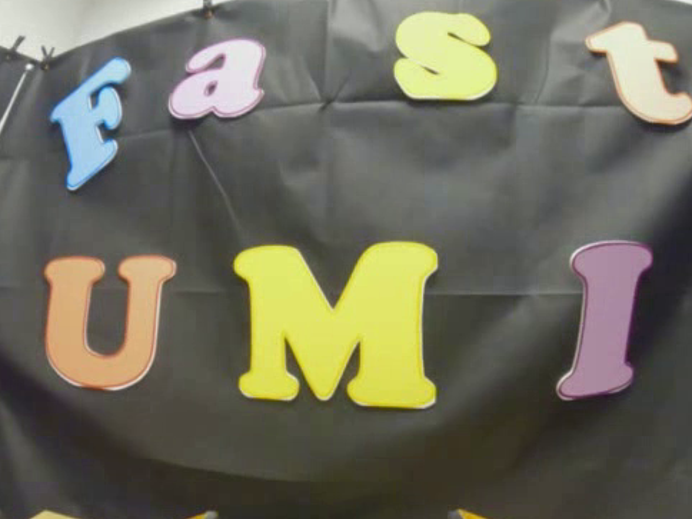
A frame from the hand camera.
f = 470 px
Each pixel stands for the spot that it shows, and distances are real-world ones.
point-to-point distance the spot at pixel (x=513, y=449)–the spot at pixel (x=411, y=162) = 560 mm
the spot at pixel (x=110, y=93) rearward offset from the spot at pixel (x=505, y=137) = 140 mm
Euclidean the spot at pixel (x=165, y=455)–the spot at pixel (x=110, y=93) = 863 mm
